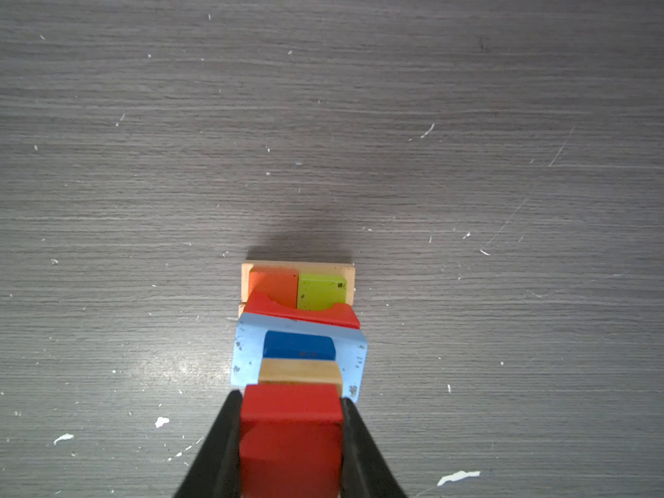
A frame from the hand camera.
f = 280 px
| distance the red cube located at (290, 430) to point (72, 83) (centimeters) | 23.1 |
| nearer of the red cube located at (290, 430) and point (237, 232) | red cube located at (290, 430) |
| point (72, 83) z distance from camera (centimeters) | 16.2 |
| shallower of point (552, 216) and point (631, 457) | point (552, 216) |
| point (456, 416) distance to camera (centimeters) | 22.2 |
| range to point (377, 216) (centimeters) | 19.4 |
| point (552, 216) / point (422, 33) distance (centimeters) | 14.3 |
